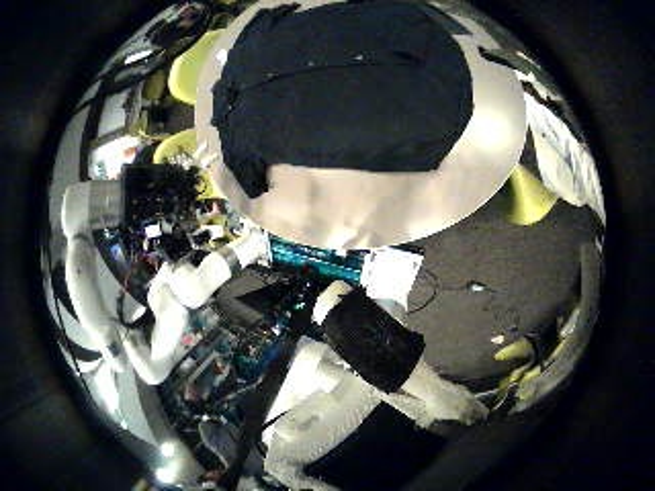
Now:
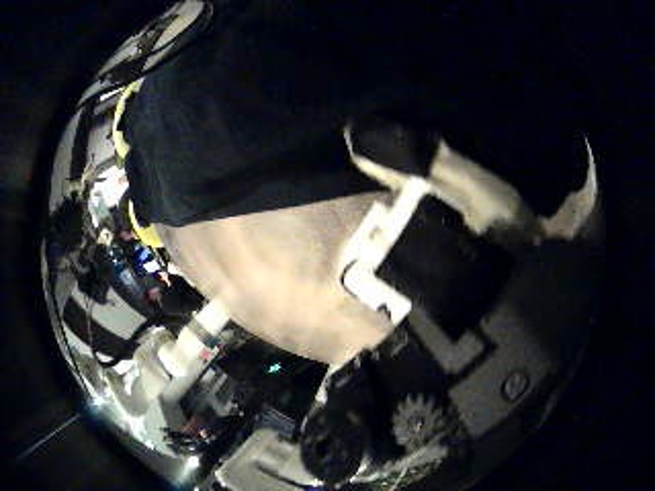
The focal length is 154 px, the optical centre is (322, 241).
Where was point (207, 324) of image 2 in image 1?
[240, 251]
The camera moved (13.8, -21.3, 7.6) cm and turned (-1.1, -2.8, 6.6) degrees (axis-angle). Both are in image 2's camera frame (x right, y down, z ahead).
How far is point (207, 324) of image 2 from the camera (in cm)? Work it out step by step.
Match in image 1: (240, 251)
Lens distortion: too large to triangulate
Estimated depth ≈ 38.1 cm
